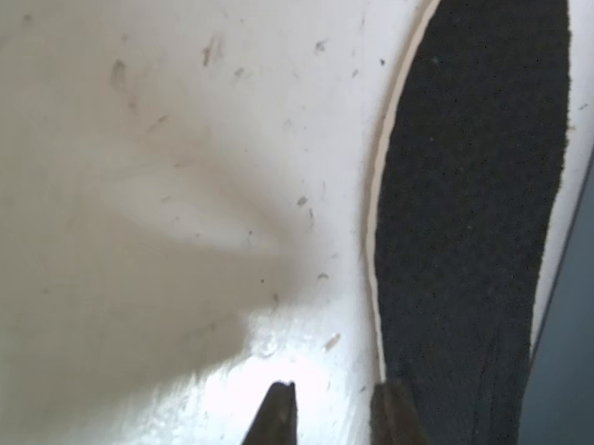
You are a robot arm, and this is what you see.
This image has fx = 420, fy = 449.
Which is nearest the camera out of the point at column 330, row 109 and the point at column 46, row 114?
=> the point at column 46, row 114
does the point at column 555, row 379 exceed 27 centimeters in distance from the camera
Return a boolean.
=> false
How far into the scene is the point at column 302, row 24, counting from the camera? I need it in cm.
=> 9.3 centimeters
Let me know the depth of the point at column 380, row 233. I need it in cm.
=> 11.8 centimeters
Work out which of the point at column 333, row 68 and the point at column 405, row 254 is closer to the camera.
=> the point at column 333, row 68
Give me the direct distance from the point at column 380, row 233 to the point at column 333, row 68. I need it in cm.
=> 4.6 centimeters
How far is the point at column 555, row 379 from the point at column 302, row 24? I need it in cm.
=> 16.9 centimeters
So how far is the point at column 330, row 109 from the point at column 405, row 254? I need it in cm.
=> 4.9 centimeters
